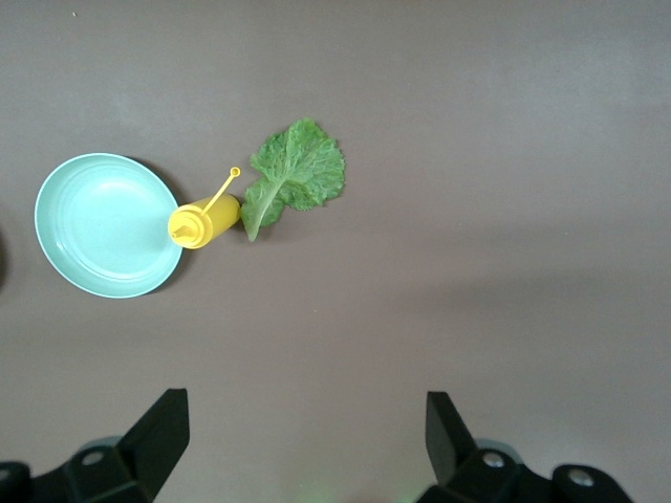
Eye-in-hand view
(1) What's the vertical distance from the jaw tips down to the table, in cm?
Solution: 42
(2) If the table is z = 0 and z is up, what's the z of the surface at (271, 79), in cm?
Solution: 0
